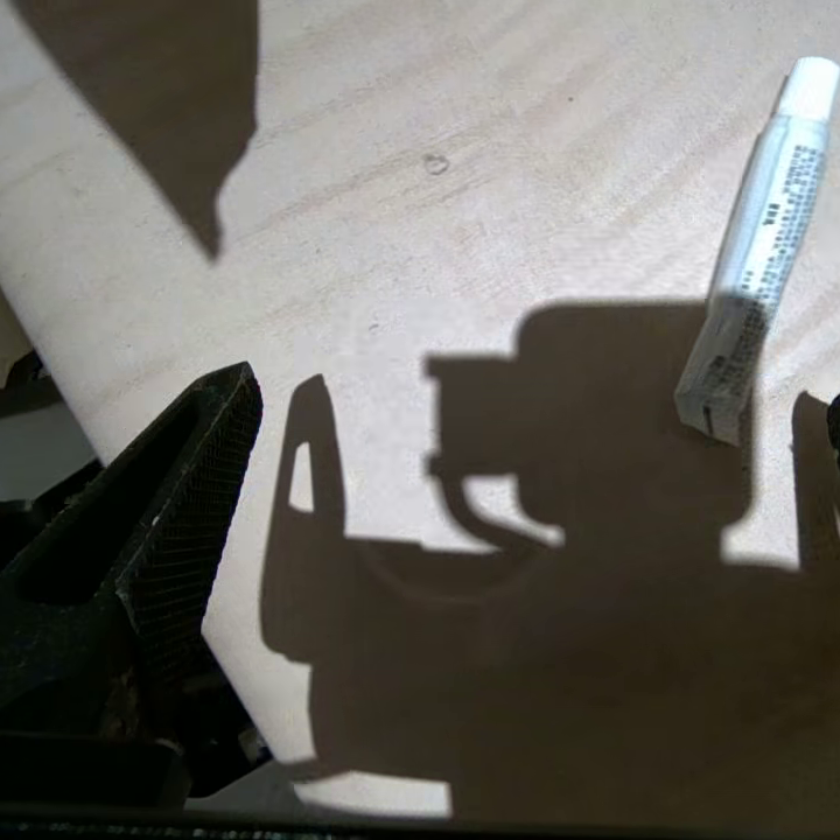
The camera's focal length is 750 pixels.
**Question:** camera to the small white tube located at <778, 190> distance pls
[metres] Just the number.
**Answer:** 0.139

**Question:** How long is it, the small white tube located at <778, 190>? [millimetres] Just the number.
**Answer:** 73

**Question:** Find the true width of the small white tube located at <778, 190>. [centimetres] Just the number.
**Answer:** 1.3

